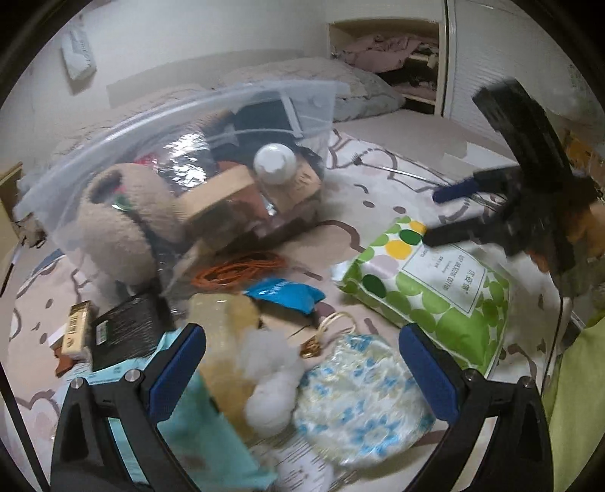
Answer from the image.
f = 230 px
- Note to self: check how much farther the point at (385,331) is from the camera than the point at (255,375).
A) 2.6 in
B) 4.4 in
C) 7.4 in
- A
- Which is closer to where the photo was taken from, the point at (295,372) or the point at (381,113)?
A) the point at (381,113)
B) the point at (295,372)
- B
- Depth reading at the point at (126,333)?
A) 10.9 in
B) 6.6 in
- B
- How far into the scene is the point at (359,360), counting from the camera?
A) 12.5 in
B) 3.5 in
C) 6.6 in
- C
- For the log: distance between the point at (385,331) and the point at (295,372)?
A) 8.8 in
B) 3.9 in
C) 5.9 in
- B
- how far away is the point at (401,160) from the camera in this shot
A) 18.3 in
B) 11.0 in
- A
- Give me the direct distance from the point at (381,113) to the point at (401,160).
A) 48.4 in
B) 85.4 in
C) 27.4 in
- C
